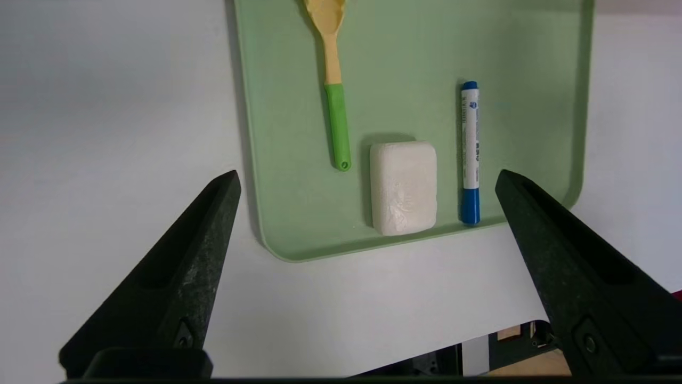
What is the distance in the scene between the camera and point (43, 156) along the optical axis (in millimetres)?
252

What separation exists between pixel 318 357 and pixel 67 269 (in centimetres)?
23.4

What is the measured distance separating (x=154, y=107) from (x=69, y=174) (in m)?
0.080

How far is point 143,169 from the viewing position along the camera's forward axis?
10.75 inches

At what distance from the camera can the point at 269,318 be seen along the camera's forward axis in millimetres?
325

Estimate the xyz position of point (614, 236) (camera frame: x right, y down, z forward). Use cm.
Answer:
(37.5, 6.4, 46.1)

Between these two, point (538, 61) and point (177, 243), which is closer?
point (177, 243)

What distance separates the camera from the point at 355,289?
0.349 meters

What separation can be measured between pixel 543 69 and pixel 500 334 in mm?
317

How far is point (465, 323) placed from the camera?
0.401 meters

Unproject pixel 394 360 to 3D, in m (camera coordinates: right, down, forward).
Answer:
(0.063, 0.188, 0.377)

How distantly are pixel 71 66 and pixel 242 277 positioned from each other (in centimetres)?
21.1

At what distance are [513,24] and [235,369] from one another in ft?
1.457

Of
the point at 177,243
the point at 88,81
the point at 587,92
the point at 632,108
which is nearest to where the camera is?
the point at 177,243

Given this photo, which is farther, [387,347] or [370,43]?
[387,347]

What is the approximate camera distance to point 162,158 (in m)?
0.276

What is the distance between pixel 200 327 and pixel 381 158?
24.3 cm

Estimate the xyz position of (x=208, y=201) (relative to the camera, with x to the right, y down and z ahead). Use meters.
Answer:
(-0.039, 0.004, 0.104)

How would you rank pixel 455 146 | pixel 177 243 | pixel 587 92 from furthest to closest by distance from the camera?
1. pixel 587 92
2. pixel 455 146
3. pixel 177 243

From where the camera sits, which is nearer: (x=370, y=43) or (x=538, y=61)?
(x=370, y=43)

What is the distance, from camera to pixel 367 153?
328mm

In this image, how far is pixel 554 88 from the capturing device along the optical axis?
386 millimetres

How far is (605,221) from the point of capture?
451mm
